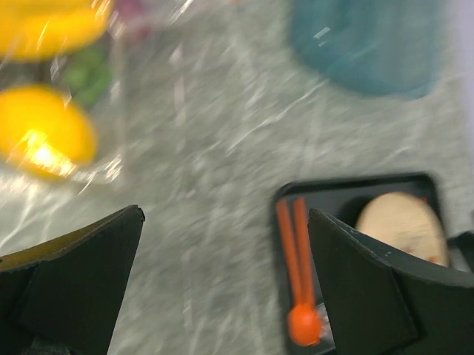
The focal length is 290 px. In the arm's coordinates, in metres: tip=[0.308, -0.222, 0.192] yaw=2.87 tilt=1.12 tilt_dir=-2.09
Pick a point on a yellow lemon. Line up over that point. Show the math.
Yellow lemon: at (48, 138)
Where the gripper would land: (154, 221)
Error right in the image ≈ -0.094 m
Error up in the image ≈ 0.056 m
Image right, in the arm's axes = (cos(yaw), sin(yaw)) = (cos(2.87), sin(2.87)) = (-0.963, 0.268)
Image up, in the arm's axes = (-sin(yaw), cos(yaw)) = (-0.268, -0.963)
Move = error right × image right + error up × image up = -0.094 × (-0.963, 0.268) + 0.056 × (-0.268, -0.963) = (0.076, -0.079) m
New position = tip + move = (0.308, -0.222) + (0.076, -0.079) = (0.384, -0.301) m
Length of the move = √(0.076² + (-0.079)²) = 0.110 m
Lined up before the move (within 0.02 m)? 0.110 ≥ 0.02, so no
